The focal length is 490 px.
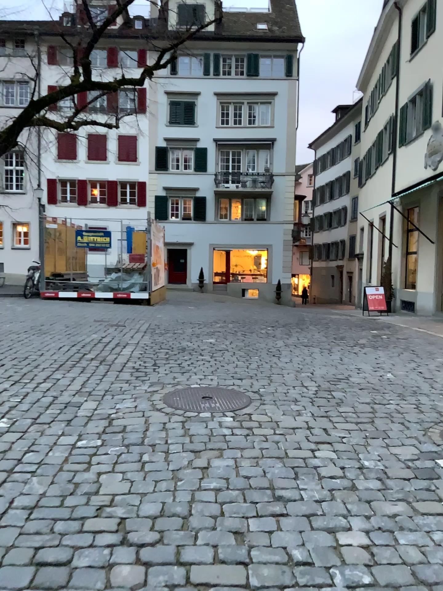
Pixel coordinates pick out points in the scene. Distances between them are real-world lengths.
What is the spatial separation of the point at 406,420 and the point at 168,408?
6.19 ft

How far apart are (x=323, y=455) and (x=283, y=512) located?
0.77m

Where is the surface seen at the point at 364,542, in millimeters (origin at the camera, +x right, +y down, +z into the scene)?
(656, 1154, 2238)

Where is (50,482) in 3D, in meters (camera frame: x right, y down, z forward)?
(-0.94, 1.07, 2.73)

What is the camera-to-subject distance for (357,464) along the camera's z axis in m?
3.03

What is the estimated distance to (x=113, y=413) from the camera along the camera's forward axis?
12.7 ft

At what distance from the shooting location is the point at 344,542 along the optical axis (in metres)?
2.23

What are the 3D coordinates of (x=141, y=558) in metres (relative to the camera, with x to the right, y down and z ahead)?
(-0.34, 1.14, 2.08)

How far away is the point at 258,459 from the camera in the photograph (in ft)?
10.0

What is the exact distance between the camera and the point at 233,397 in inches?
171

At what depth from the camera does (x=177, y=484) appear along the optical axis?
2.72m

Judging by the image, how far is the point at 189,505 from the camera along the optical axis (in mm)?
2508

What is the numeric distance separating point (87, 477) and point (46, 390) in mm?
1796

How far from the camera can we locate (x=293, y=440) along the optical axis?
3.37 m

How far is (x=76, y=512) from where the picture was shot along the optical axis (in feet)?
7.96
